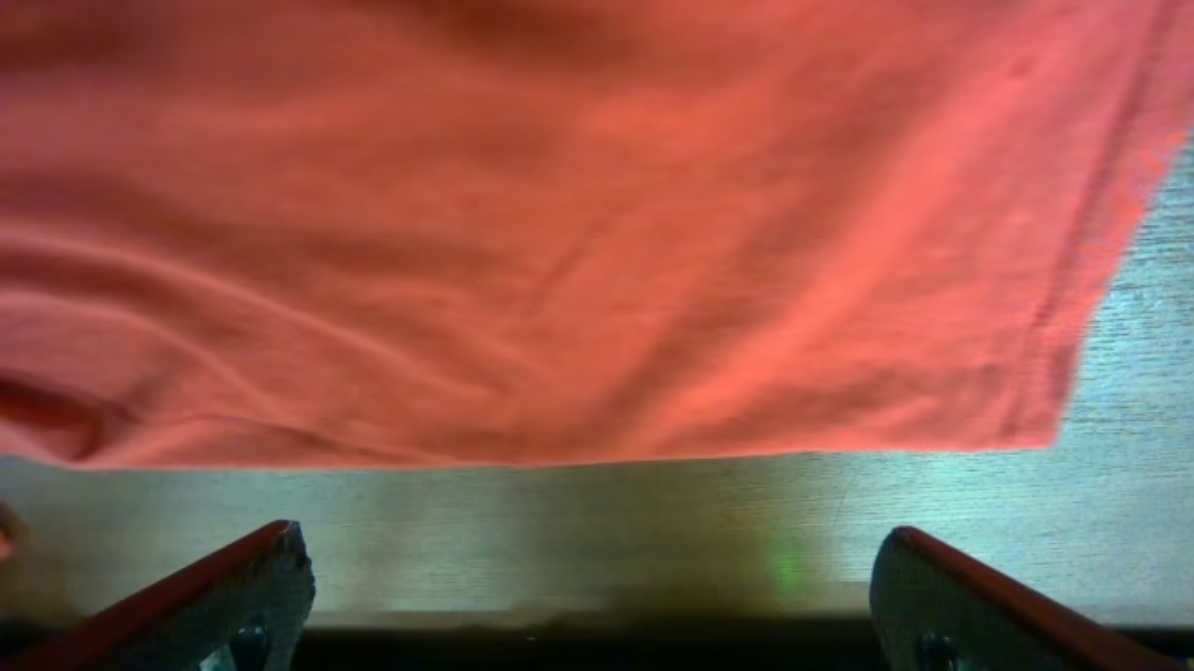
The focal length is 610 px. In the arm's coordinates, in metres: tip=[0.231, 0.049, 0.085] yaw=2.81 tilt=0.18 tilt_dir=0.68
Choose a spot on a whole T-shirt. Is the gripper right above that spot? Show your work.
Whole T-shirt: pixel (416, 232)
Spot straight below the gripper: (626, 271)
Offset right in the image ≈ -0.060 m
Offset up in the image ≈ 0.009 m
Image right, in the arm's axes = (cos(yaw), sin(yaw)) = (cos(2.81), sin(2.81)) = (-0.946, 0.326)
Image up, in the arm's axes = (-sin(yaw), cos(yaw)) = (-0.326, -0.946)
Move = offset right · image right + offset up · image up = -0.060 · (-0.946, 0.326) + 0.009 · (-0.326, -0.946) = (0.054, -0.028) m
Target = tip + move = (0.231, 0.049) + (0.054, -0.028) = (0.285, 0.021) m
Distance to move = √(0.054² + (-0.028)²) = 0.061 m
Lined up (within 0.02 m)? 0.061 ≥ 0.02, so no
